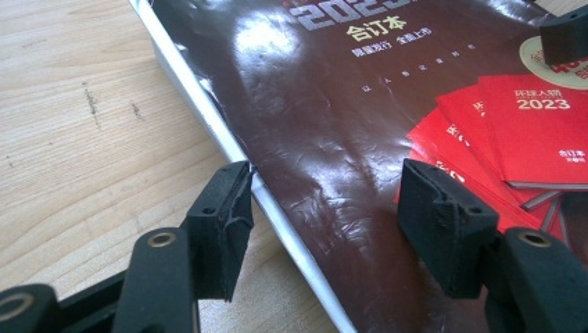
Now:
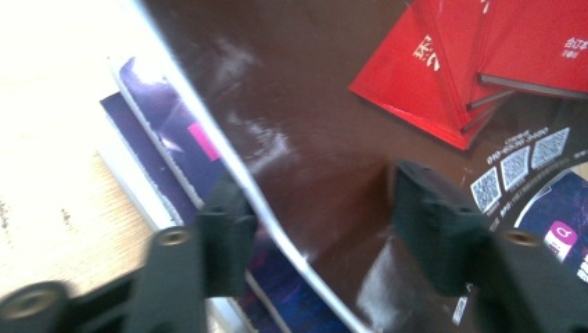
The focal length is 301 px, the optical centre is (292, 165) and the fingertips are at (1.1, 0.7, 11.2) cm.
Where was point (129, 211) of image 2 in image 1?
[183, 109]
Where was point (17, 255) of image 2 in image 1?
[102, 132]
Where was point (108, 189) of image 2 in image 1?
[167, 92]
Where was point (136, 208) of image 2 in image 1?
[189, 108]
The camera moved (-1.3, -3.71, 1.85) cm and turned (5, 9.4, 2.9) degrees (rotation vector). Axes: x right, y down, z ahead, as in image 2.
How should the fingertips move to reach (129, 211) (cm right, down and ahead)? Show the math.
In image 1: (183, 109)
Lens distortion: small
With the camera's turn undone = (183, 109) rotated by (-5, -9.4, -2.9) degrees = (123, 140)
Disparity in y = 140 − 211 = -71 px
Pixels from centre = 140 − 165 = -25 px
Depth = (focal length × move down − pixels from centre × move ahead) / disparity = (301 × (-3.71) − (-25) × 1.85) / (-71) = (-1116.71 − (-46.25)) / (-71) = -1070.46 / (-71) = 15.1 cm
Right of the camera = (x − centre x) × depth / focal length = (129 − 292) × 15.1 / 301 = -8.2 cm
Down from the camera = (y − centre y) × depth / focal length = (211 − 165) × 15.1 / 301 = 2.3 cm
Offset = (right, down, depth) − fingertips = (-8.2, 2.3, 15.1) − (1.1, 0.7, 11.2) = (-9.3, 1.6, 3.9) cm
Between the fingers? no
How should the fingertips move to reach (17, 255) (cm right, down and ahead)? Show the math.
In image 1: (102, 132)
Lens distortion: small
With the camera's turn undone = (102, 132) rotated by (-5, -9.4, -2.9) degrees = (24, 168)
Disparity in y = 168 − 255 = -87 px
Pixels from centre = 168 − 165 = 3 px
Depth = (focal length × move down − pixels from centre × move ahead) / disparity = (301 × (-3.71) − 3 × 1.85) / (-87) = (-1116.71 − 5.55) / (-87) = -1122.26 / (-87) = 12.9 cm
Right of the camera = (x − centre x) × depth / focal length = (17 − 292) × 12.9 / 301 = -11.8 cm
Down from the camera = (y − centre y) × depth / focal length = (255 − 165) × 12.9 / 301 = 3.9 cm
Offset = (right, down, depth) − fingertips = (-11.8, 3.9, 12.9) − (1.1, 0.7, 11.2) = (-12.9, 3.2, 1.7) cm
Between the fingers? no
